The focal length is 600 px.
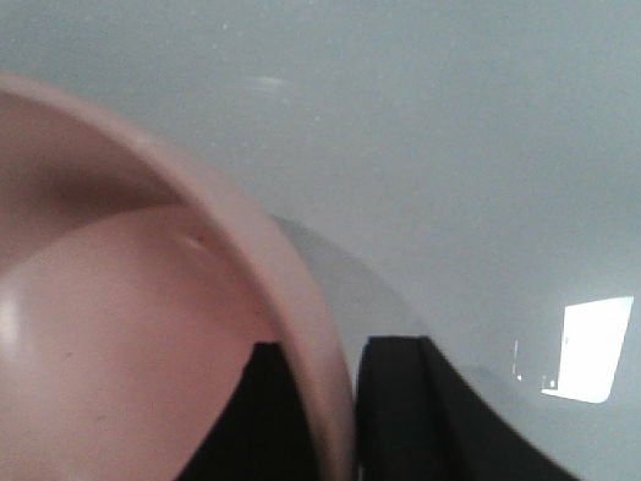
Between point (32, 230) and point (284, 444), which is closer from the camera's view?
point (284, 444)

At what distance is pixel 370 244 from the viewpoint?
0.16 meters

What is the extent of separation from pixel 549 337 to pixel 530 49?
0.07 meters

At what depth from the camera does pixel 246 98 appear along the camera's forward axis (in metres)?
0.16

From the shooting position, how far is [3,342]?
15.5cm

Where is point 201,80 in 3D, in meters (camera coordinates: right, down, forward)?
(-0.032, -0.043, 0.160)

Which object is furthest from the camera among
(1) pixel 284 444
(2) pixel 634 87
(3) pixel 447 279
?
(3) pixel 447 279

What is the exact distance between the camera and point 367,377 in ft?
0.33

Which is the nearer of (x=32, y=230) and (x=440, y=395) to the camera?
(x=440, y=395)

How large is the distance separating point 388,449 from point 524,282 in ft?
0.27

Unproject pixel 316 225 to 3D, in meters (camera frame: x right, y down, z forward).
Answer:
(-0.001, -0.004, 0.162)

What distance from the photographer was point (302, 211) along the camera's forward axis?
162 mm

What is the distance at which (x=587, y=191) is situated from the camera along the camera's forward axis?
0.472 feet

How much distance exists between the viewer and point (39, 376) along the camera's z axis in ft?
0.51

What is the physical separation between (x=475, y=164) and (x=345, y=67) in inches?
1.59

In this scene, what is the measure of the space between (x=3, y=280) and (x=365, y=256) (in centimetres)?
9.1

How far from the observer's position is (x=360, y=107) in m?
0.15

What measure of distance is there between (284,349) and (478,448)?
41mm

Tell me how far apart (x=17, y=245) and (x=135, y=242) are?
28 millimetres

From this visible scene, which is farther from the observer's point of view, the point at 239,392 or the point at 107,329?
the point at 107,329

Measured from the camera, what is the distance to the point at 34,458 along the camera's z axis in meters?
0.15

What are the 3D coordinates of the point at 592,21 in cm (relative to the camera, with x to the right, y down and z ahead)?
(6.2, -5.0, 13.6)

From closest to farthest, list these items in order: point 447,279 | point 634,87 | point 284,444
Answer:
point 284,444, point 634,87, point 447,279
